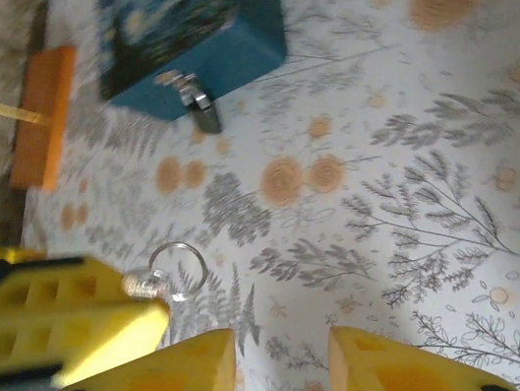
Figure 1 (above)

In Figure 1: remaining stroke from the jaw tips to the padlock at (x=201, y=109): 10.9in
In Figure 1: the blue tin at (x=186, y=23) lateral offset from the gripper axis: left 2.7in
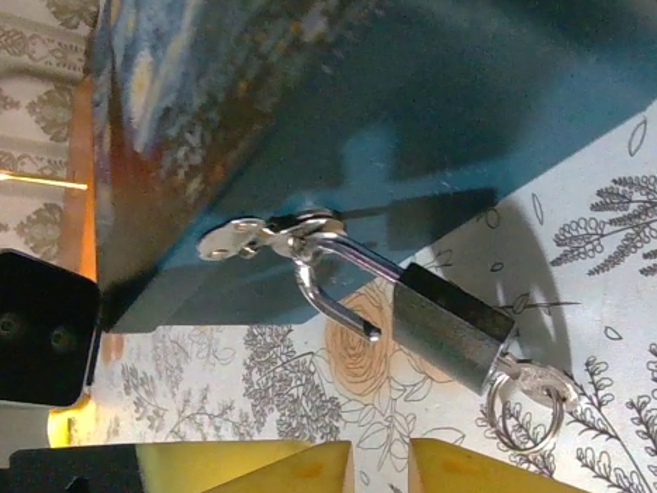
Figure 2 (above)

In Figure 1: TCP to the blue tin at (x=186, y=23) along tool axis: 10.0in
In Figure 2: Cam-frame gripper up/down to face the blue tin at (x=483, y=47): up
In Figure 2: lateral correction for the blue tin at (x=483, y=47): right
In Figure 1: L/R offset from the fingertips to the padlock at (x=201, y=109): left 2.6in
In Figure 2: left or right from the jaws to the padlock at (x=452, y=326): right
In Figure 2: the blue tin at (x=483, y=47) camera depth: 3.4in
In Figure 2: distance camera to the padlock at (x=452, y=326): 5.0in
